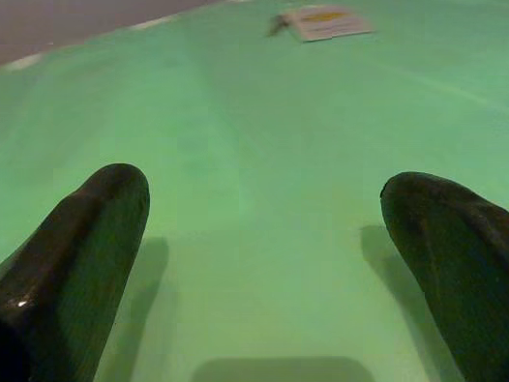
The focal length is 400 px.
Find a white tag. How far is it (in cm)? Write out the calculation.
Location: (323, 21)
Endpoints: (293, 25), (359, 17)
Size in the image = sqrt((359 - 293)^2 + (25 - 17)^2) = 66 px
Real size: about 5.6 cm
Distance = focal length * real size / size in the image = 400 * 5.6 / 66 = 33.9 cm
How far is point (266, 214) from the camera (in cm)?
14.6
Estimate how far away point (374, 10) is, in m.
0.344
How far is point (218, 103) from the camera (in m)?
0.237
